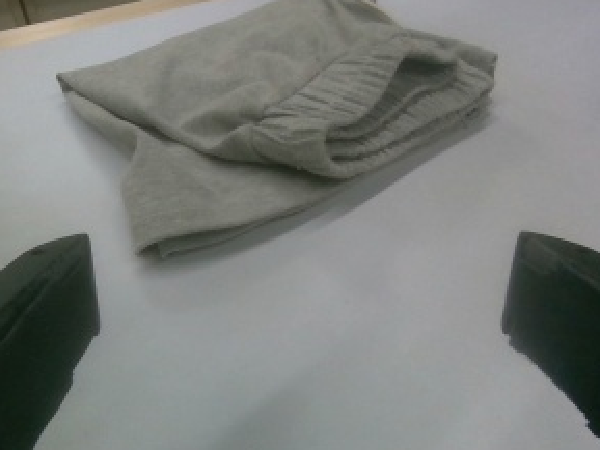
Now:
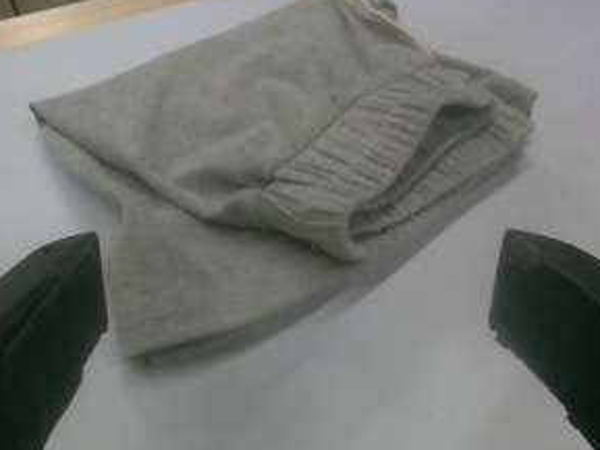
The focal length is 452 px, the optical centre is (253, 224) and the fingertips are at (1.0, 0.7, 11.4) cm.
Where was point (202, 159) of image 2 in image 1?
[204, 108]
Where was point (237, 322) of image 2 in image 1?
[233, 222]
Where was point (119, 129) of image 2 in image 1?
[134, 90]
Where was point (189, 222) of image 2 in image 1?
[194, 157]
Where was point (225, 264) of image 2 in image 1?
[223, 185]
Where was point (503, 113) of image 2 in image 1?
[466, 71]
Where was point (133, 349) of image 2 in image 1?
[145, 240]
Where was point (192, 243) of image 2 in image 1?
[196, 171]
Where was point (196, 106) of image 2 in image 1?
[200, 73]
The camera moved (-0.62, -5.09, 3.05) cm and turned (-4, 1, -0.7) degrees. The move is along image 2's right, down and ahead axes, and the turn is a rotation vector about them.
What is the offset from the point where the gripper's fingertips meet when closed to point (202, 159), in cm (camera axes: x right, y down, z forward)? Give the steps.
Same point in image 1: (204, 108)
Lens distortion: small
Without the rotation = (204, 108) rotated by (4, -1, 0.7) degrees = (197, 73)
Shift in y = 73 - 159 = -86 px
Pixels from centre = 73 - 224 = -151 px
Depth = (focal length · move down - pixels from centre · move ahead) / shift = (452 · (-5.09) - (-151) · 3.05) / (-86) = (-2300.68 - (-460.55)) / (-86) = -1840.13 / (-86) = 21.4 cm
Right of the camera = (x - centre x) · depth / focal length = (202 - 253) · 21.4 / 452 = -2.4 cm
Down from the camera = (y - centre y) · depth / focal length = (159 - 224) · 21.4 / 452 = -3.1 cm
Offset = (right, down, depth) - fingertips = (-2.4, -3.1, 21.4) - (1.0, 0.7, 11.4) = (-3.4, -3.8, 10.0) cm
Between the fingers? no
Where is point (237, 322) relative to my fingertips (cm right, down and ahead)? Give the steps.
Same point in image 1: (233, 222)
Lens distortion: small
Without the rotation = (233, 222) rotated by (4, -1, 0.7) degrees = (225, 190)
Shift in y = 190 - 322 = -132 px
Pixels from centre = 190 - 224 = -34 px
Depth = (focal length · move down - pixels from centre · move ahead) / shift = (452 · (-5.09) - (-34) · 3.05) / (-132) = (-2300.68 - (-103.7)) / (-132) = -2196.98 / (-132) = 16.6 cm
Right of the camera = (x - centre x) · depth / focal length = (237 - 253) · 16.6 / 452 = -0.6 cm
Down from the camera = (y - centre y) · depth / focal length = (322 - 224) · 16.6 / 452 = 3.6 cm
Offset = (right, down, depth) - fingertips = (-0.6, 3.6, 16.6) - (1.0, 0.7, 11.4) = (-1.6, 2.9, 5.2) cm
Between the fingers? no
